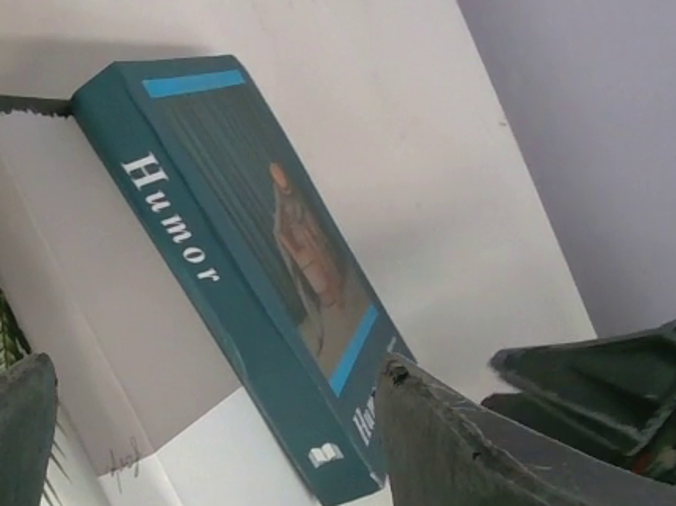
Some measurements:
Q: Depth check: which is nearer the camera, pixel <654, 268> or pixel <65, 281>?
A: pixel <65, 281>
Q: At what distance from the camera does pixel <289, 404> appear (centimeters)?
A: about 37.2 cm
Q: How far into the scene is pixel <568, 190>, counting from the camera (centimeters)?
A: about 80.9 cm
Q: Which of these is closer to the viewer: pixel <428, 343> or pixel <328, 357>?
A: pixel <328, 357>
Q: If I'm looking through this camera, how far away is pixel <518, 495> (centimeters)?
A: about 8.1 cm
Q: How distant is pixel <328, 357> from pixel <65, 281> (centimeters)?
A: about 16.6 cm
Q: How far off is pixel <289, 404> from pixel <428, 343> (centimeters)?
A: about 23.9 cm
